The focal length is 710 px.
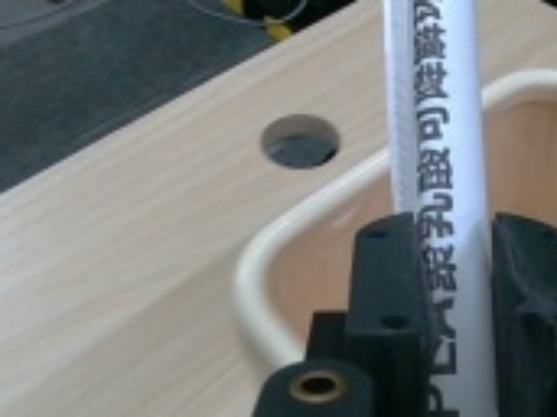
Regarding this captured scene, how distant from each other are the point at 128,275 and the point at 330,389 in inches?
12.80

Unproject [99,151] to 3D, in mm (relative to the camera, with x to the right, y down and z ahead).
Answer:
(-104, -34, 450)

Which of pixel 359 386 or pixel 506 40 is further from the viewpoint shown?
pixel 506 40

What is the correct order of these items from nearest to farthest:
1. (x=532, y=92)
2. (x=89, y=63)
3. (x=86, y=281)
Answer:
(x=532, y=92)
(x=86, y=281)
(x=89, y=63)

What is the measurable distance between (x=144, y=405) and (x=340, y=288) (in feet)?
0.457

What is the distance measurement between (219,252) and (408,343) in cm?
32.1

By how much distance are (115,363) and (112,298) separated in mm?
38

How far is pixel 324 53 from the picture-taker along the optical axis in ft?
1.658

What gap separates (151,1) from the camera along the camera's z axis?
1745 millimetres

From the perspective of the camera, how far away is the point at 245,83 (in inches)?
19.17

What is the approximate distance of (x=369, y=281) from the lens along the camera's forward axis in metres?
0.087

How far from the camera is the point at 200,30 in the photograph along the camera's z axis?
1.665m

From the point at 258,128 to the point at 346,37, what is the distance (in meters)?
0.114

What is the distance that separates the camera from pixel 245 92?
1.576 feet

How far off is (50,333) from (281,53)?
0.814 feet

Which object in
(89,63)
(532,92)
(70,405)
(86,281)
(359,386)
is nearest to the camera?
(359,386)

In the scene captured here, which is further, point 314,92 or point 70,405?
point 314,92

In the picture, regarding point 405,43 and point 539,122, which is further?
point 539,122

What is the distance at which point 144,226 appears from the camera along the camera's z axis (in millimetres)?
408

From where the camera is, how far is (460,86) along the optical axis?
0.373 feet

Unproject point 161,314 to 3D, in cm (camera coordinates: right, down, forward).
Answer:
(-5.7, 5.4, 37.0)

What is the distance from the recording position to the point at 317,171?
1.417ft

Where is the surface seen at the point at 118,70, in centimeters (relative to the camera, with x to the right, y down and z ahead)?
(-32.6, -29.1, 158.0)
